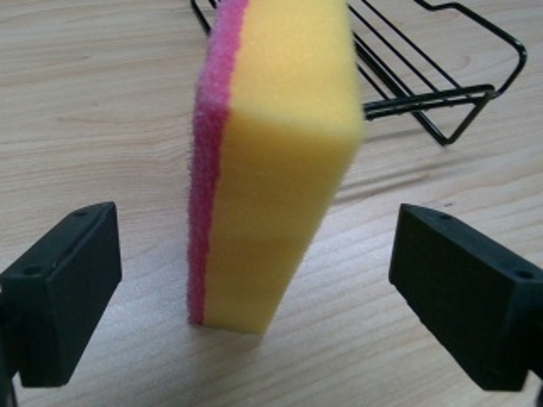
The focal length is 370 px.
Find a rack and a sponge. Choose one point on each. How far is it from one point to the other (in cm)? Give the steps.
Rack: pixel (386, 61), depth ≈ 27.4 cm
Sponge: pixel (279, 114), depth ≈ 6.3 cm
Offset in the image plane ≈ 14.6 cm
Depth offset = 27.4 - 6.3 = 21.1 cm
Distance = √(offset in the image plane² + depth offset²) = √(14.6² + 21.1²) = 25.7 cm
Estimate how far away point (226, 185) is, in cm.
7.5
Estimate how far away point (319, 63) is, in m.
0.07
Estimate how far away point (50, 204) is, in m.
0.17
